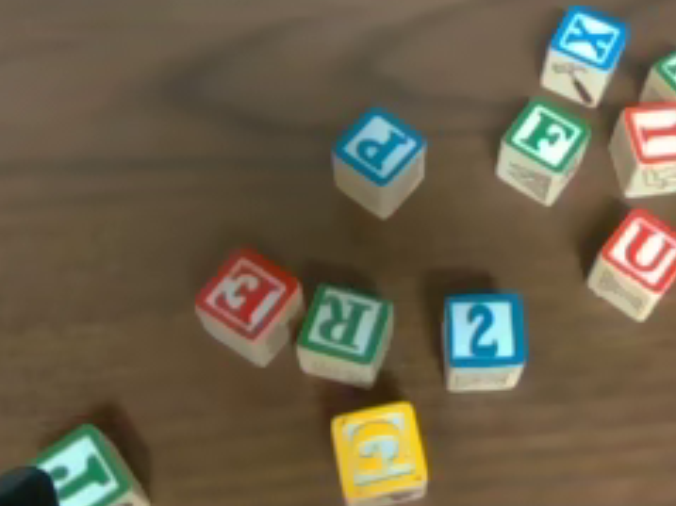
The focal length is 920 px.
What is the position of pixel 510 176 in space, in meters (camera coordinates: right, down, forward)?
(0.078, -0.034, 0.407)

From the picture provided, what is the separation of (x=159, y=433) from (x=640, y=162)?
0.225 metres

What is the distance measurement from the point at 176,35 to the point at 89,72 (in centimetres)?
4.4

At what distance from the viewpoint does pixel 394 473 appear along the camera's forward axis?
0.333 m

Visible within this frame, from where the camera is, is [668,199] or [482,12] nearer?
[668,199]

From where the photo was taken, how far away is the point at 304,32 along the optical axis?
0.456 m

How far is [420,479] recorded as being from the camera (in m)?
0.332

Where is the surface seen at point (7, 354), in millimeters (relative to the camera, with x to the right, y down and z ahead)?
(-129, 40, 394)

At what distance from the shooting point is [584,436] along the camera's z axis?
36.3 centimetres

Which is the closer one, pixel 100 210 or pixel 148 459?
pixel 148 459

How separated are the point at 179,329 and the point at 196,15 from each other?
163 millimetres

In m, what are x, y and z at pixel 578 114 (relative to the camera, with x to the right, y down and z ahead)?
(0.115, -0.066, 0.427)

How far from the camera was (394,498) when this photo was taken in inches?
13.56

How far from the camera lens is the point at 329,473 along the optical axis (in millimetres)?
365

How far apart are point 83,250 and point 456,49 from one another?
0.195 metres

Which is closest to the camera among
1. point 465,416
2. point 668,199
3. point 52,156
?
point 465,416

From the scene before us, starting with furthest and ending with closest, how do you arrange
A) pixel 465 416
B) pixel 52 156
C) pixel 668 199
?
pixel 52 156, pixel 668 199, pixel 465 416

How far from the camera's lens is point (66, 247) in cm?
41.2

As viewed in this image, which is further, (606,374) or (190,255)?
(190,255)

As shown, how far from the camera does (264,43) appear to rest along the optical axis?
0.454 meters

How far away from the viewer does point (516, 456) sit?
36.2cm

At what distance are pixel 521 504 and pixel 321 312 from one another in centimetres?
10.7

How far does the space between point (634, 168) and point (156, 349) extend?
0.213 metres
